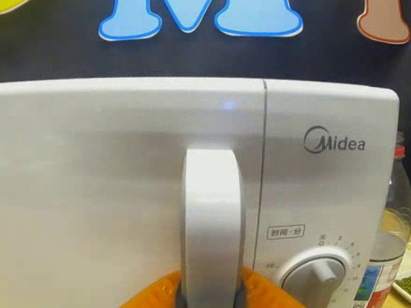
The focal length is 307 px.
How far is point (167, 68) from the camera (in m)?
0.495
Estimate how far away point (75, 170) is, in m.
0.130
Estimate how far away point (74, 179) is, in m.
0.131
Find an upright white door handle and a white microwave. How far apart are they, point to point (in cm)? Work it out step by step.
Upright white door handle: pixel (210, 223), depth ≈ 10.6 cm
White microwave: pixel (53, 195), depth ≈ 13.1 cm
Difference across the image ≈ 7.5 cm
Depth difference = 13.1 - 10.6 = 2.5 cm
Straight-line distance = √(difference across the image² + depth difference²) = √(7.5² + 2.5²) = 7.9 cm
